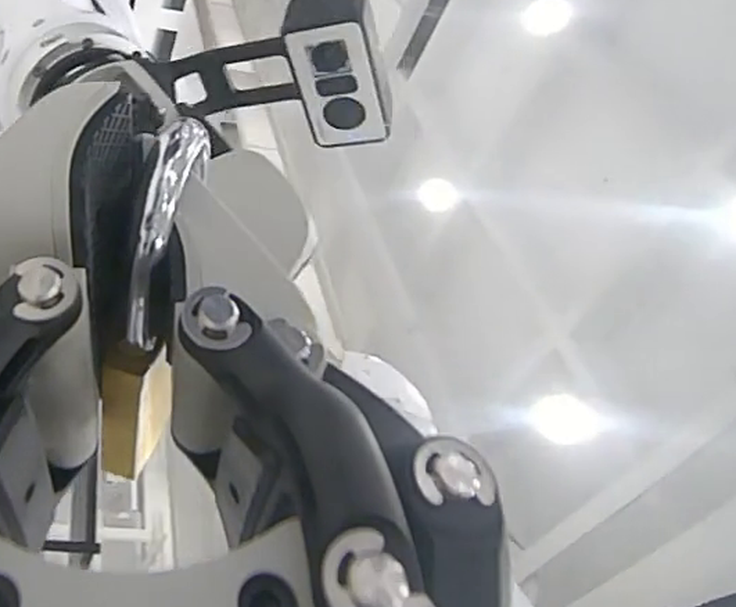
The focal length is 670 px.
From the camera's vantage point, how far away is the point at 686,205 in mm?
7936

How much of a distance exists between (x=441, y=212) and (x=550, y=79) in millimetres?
2300

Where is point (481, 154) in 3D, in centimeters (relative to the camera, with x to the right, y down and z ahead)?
(152.7, -200.2, 957.5)

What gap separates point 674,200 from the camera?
8.023 m

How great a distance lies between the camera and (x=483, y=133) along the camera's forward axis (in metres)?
9.517

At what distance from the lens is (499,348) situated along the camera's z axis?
9.639m

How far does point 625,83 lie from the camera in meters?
8.257

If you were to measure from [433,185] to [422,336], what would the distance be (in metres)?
2.139

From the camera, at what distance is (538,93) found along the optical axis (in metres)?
8.969

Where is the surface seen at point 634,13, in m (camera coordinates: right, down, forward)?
(3.009, -3.262, 8.095)

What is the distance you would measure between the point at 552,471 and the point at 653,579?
4.614 feet

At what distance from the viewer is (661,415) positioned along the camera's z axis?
8.297 m

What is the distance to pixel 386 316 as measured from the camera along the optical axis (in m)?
10.527

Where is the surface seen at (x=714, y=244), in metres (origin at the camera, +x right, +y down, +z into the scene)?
(3.334, -0.641, 7.769)

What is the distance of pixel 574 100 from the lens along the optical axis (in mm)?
8659
